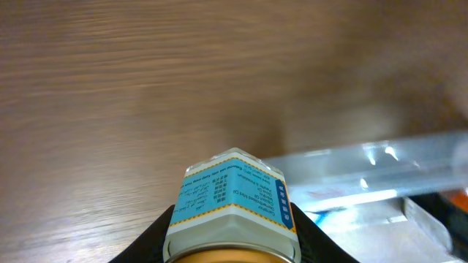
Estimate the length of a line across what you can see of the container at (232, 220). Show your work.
Actual span ≈ 3.7 cm
Edges: (175, 205), (289, 205)
Apparent span = 289 − 175 = 114 px
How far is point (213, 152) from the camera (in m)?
0.250
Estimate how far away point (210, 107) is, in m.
0.235
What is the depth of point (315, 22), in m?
0.221
